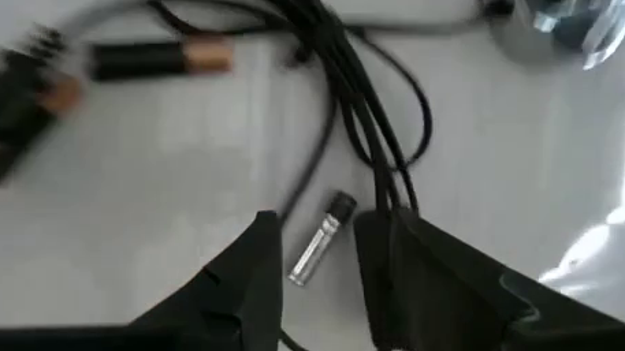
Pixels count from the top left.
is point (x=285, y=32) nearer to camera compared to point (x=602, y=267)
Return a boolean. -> True
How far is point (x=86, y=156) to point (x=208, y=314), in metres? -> 0.122 meters.
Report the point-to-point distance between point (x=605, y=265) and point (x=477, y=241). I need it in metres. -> 0.107 meters.
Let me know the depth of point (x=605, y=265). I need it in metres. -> 0.284 meters.
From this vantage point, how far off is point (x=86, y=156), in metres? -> 0.159 meters.
